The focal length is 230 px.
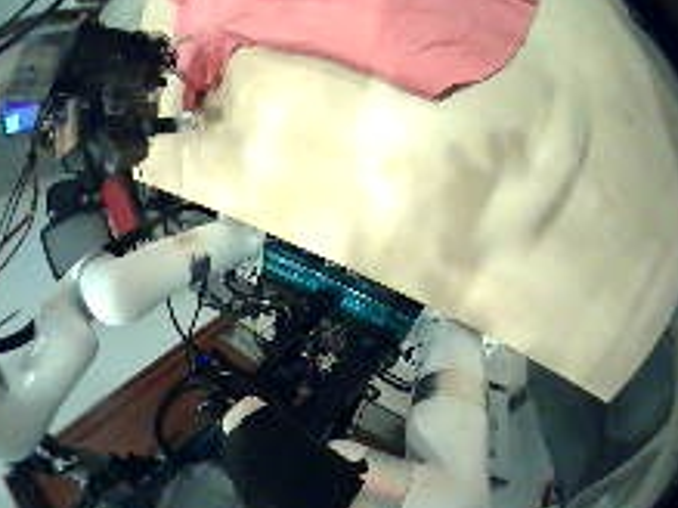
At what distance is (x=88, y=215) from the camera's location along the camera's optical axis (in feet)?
3.493

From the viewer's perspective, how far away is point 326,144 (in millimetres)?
297

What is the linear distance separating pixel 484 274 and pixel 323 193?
0.771 feet

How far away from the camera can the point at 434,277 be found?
30.1 centimetres

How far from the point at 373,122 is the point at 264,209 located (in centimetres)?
21.4

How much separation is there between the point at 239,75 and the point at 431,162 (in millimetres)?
316

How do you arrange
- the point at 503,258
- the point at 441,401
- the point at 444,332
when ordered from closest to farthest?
the point at 441,401 → the point at 503,258 → the point at 444,332

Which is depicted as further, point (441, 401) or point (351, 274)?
point (351, 274)

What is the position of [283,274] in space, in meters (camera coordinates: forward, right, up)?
(0.468, -0.113, -0.040)

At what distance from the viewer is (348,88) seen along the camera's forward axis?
26.0 centimetres

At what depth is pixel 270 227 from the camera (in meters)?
0.381

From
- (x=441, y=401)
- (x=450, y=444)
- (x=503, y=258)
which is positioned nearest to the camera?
(x=450, y=444)

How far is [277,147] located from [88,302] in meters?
0.353

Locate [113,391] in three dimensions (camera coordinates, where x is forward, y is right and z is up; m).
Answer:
(0.812, -1.295, -0.795)

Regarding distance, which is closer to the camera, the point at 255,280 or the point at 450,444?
the point at 450,444

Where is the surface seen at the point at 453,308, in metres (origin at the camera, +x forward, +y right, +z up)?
(0.303, 0.158, -0.070)

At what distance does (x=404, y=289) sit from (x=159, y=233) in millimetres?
2318

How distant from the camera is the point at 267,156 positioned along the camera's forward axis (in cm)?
33.6

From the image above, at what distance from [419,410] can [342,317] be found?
0.254 m

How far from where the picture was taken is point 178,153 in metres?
0.410

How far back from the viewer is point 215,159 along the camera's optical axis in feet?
1.236

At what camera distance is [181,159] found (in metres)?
0.411

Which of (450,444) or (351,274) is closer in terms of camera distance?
(450,444)
